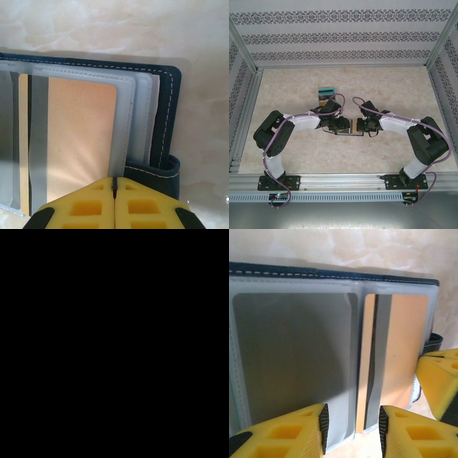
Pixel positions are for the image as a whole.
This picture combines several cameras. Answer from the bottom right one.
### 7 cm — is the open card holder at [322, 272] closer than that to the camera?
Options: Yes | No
No

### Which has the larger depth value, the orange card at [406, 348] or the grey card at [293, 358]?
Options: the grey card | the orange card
the orange card

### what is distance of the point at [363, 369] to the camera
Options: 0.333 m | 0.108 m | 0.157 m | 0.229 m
0.108 m

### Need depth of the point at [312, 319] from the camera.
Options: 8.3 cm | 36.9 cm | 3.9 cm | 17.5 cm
8.3 cm

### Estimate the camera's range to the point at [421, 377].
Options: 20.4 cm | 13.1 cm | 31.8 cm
13.1 cm

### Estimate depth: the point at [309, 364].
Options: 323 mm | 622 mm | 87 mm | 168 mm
87 mm

